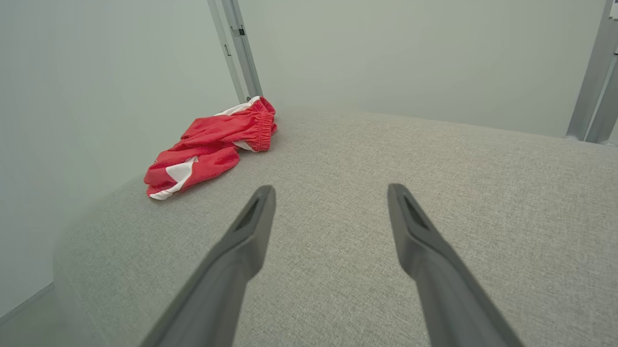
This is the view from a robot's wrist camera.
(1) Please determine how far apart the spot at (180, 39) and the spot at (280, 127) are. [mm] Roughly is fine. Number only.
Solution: 521
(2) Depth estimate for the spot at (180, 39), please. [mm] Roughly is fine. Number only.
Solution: 810
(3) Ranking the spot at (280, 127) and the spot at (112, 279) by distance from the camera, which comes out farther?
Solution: spot at (280, 127)
